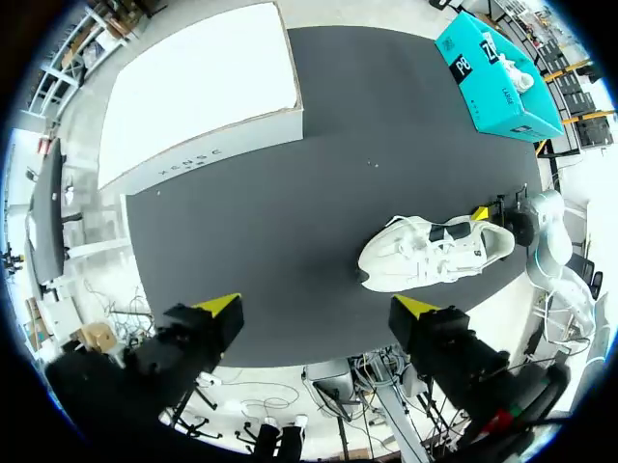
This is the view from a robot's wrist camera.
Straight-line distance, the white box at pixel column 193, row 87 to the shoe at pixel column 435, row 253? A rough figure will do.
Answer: Roughly 41 centimetres
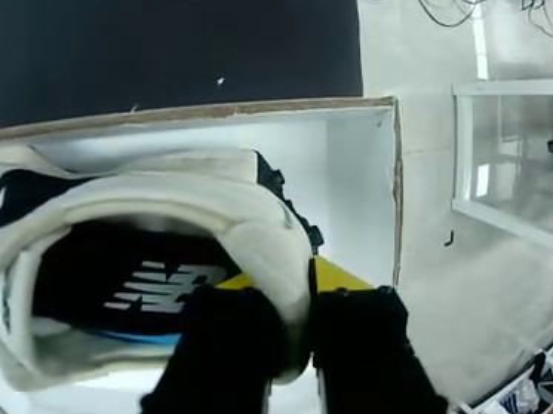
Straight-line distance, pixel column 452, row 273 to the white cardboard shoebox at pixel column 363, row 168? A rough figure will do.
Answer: Roughly 154 centimetres
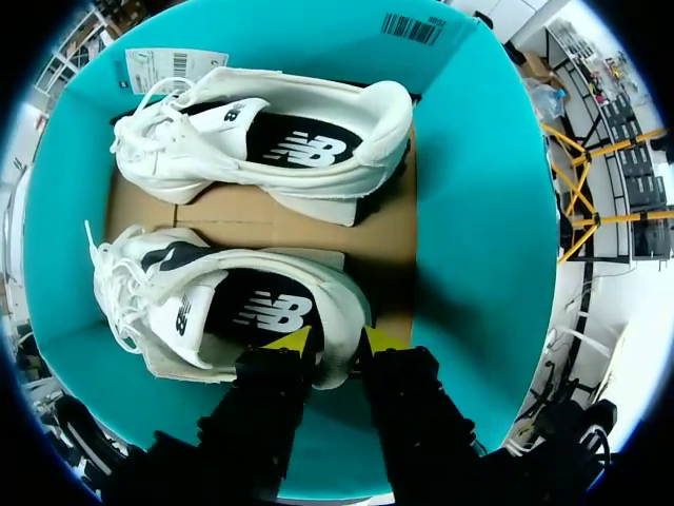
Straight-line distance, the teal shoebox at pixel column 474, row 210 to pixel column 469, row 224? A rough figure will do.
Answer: Roughly 1 centimetre
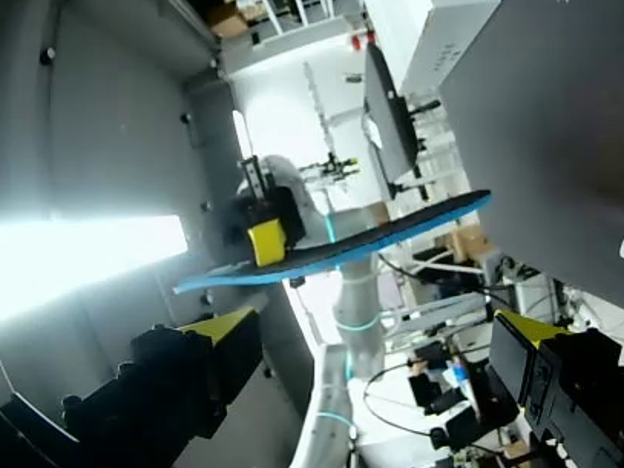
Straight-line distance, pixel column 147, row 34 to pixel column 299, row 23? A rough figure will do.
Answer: Roughly 234 centimetres
